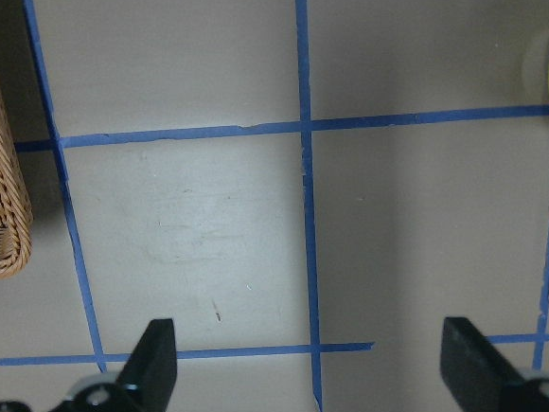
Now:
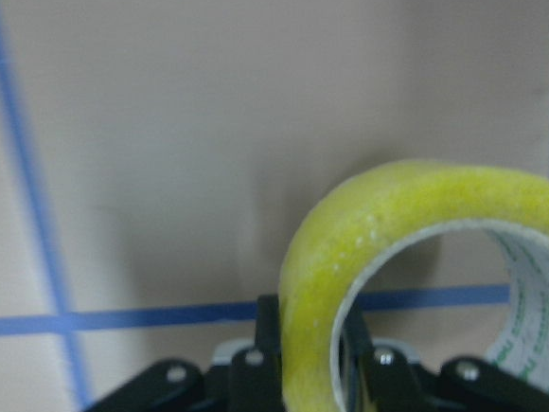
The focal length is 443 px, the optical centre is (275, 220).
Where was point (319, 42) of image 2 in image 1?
out of view
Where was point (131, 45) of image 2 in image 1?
out of view
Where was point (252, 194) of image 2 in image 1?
[432, 54]
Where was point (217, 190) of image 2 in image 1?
[415, 52]
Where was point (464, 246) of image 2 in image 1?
[536, 83]
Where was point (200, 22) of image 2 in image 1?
out of view
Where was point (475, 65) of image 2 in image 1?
out of view
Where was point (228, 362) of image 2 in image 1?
on the gripper
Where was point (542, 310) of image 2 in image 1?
out of view
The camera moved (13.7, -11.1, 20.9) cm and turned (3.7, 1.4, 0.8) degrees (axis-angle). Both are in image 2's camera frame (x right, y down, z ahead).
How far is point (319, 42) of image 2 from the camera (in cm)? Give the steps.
In image 1: out of view, so can't triangulate
Depth by eye ≈ 17.7 cm
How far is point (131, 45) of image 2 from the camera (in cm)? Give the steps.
In image 1: out of view, so can't triangulate
Depth by eye ≈ 17.7 cm
